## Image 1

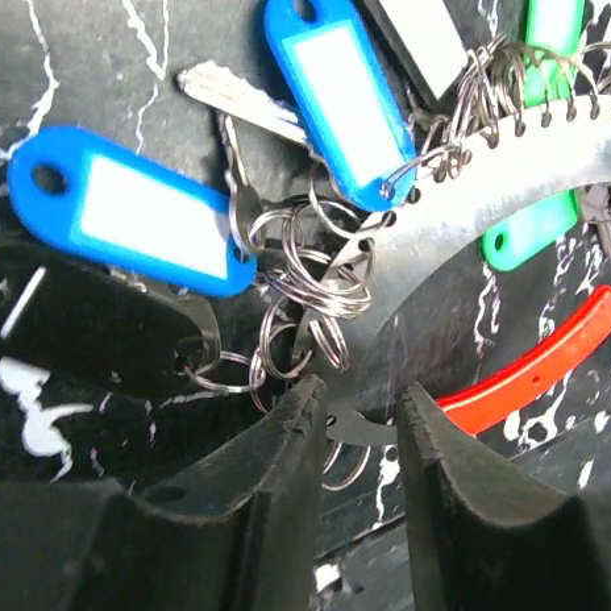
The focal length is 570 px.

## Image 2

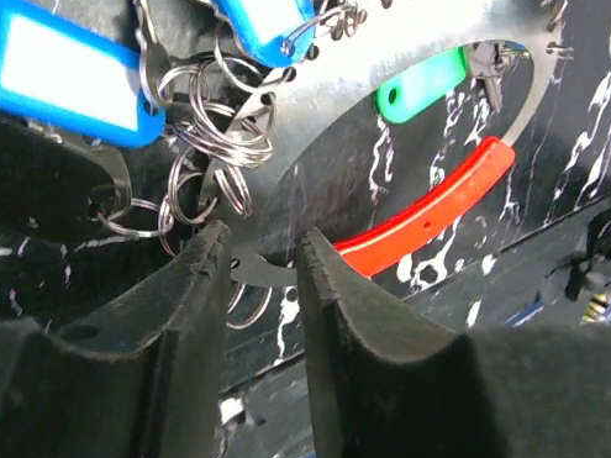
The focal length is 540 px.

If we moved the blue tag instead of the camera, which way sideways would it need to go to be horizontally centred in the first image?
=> right
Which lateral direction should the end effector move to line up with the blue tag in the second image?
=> left
